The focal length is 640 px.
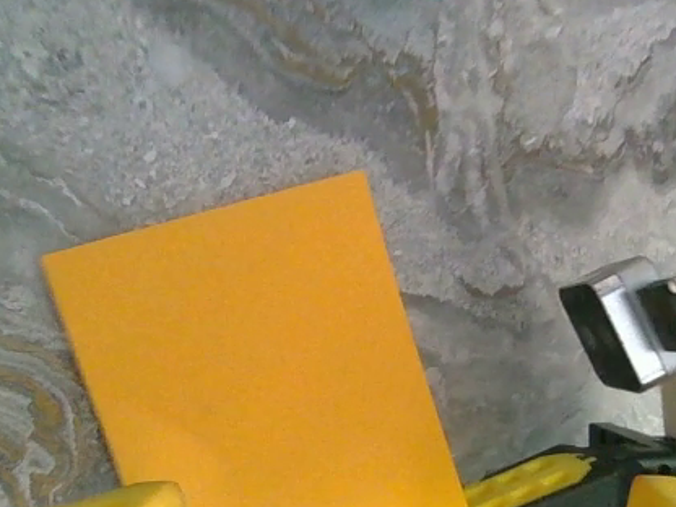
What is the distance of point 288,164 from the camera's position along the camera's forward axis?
0.201 m

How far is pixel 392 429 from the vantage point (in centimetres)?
20.9

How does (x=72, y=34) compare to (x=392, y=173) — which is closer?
(x=72, y=34)

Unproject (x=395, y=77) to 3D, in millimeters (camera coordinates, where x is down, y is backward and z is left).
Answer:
(-63, -230, -21)

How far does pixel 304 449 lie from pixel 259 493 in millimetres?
18

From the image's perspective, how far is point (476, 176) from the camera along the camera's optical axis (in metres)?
0.253

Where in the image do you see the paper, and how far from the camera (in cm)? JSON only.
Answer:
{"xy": [242, 356], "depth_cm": 18.6}

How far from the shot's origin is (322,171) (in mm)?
209

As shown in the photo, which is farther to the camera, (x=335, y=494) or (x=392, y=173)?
(x=392, y=173)

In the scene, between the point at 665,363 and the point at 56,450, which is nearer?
the point at 56,450

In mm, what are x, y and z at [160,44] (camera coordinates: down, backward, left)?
(-57, -179, 48)

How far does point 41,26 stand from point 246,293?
8.4cm

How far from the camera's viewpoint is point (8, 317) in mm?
153

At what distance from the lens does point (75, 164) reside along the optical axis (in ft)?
0.539

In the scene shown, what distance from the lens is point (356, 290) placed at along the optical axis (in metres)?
0.208

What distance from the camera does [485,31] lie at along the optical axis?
0.262m

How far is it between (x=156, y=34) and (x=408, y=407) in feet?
0.449

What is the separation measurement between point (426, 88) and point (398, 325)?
0.091 meters
